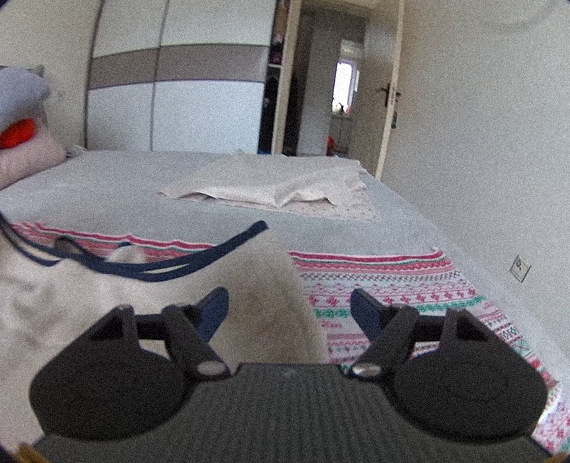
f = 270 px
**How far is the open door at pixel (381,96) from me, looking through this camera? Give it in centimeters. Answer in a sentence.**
The open door at pixel (381,96) appears at a camera distance of 171 cm.

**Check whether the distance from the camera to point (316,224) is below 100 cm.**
yes

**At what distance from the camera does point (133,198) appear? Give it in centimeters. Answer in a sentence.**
In this image, the depth of point (133,198) is roughly 57 cm.

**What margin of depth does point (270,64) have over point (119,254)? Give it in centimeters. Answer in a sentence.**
The depth of point (270,64) exceeds that of point (119,254) by 140 cm.

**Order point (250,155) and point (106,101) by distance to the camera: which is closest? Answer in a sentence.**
The nearer to the camera, of point (250,155) and point (106,101), is point (250,155).

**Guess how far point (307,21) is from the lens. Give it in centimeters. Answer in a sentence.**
The distance between the lens and point (307,21) is 275 cm.

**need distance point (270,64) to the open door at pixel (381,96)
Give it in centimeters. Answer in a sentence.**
The real-world distance between point (270,64) and the open door at pixel (381,96) is approximately 85 cm.

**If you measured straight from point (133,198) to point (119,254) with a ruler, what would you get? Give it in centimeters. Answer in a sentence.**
Between point (133,198) and point (119,254), the distance is 38 cm.

